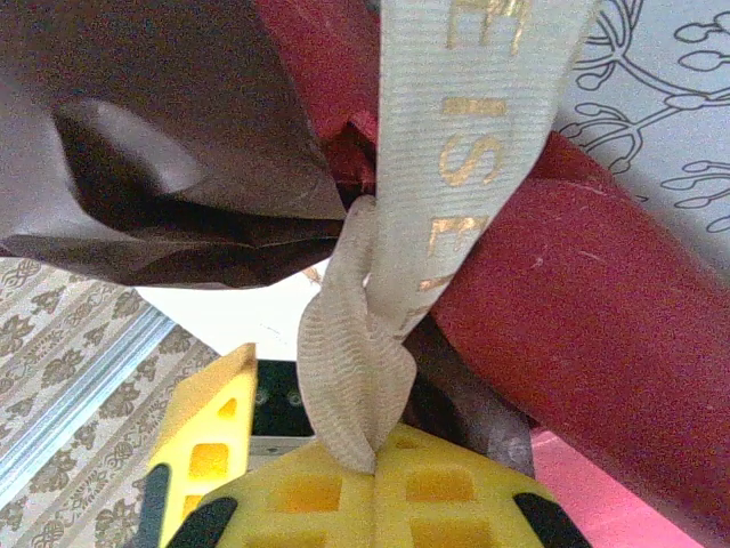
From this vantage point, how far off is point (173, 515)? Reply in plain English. Relative to the camera, point (173, 515) sits at a depth of 11.2 cm.
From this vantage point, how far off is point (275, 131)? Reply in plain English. Relative to the camera, point (275, 131) sits at a depth of 6.1 cm.
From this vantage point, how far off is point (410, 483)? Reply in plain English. Relative to the camera, point (410, 483) sits at a depth of 7.0 cm.
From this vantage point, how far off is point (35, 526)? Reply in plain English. Relative to the camera, point (35, 526) sits at a depth of 66.7 cm.
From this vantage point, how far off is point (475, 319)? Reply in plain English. Relative to the camera, point (475, 319) sits at a depth of 7.2 cm.
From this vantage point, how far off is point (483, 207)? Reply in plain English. Relative to the camera, point (483, 207) sits at a depth of 6.8 cm.
